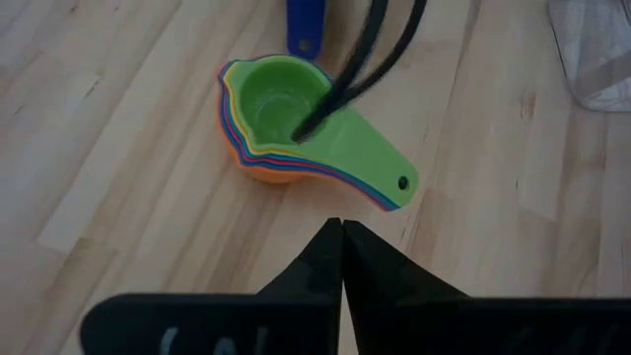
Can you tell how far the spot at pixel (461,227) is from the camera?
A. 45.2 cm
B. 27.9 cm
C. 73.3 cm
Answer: B.
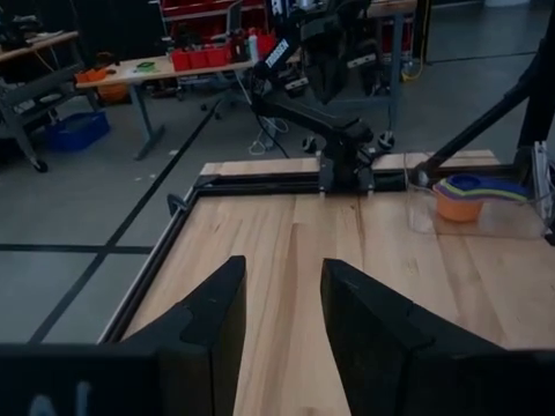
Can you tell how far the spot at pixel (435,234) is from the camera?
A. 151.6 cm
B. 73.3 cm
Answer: B.
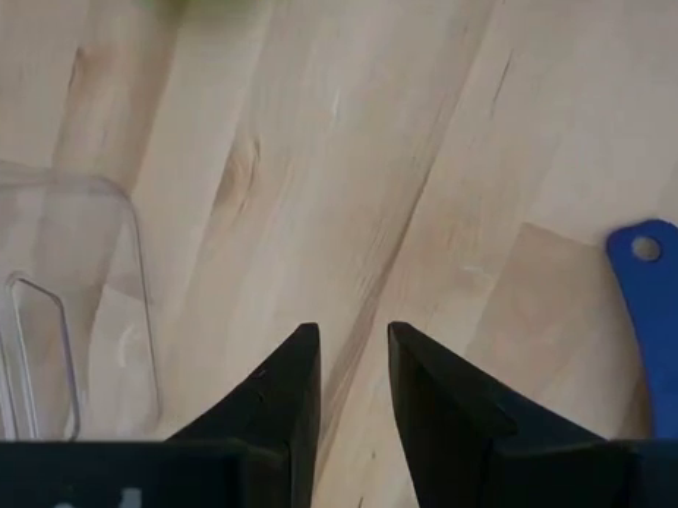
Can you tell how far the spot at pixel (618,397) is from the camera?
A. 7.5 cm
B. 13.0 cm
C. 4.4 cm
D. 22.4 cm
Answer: D.
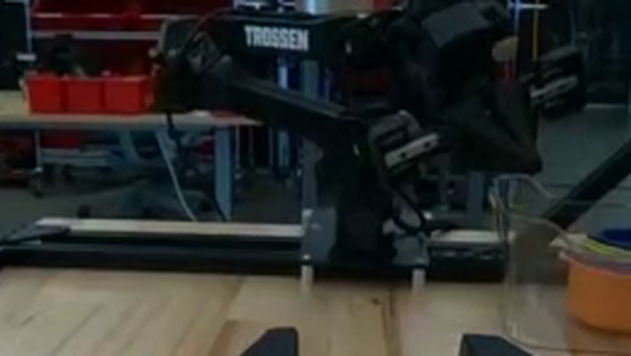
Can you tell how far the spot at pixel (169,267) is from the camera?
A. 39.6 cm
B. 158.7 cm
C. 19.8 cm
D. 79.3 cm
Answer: D.
